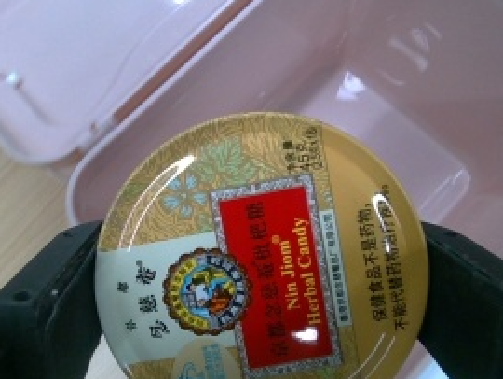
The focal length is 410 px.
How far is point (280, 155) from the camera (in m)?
0.080
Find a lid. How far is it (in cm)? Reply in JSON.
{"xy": [263, 271], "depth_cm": 8.0}
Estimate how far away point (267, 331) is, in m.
0.080
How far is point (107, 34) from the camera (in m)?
0.236
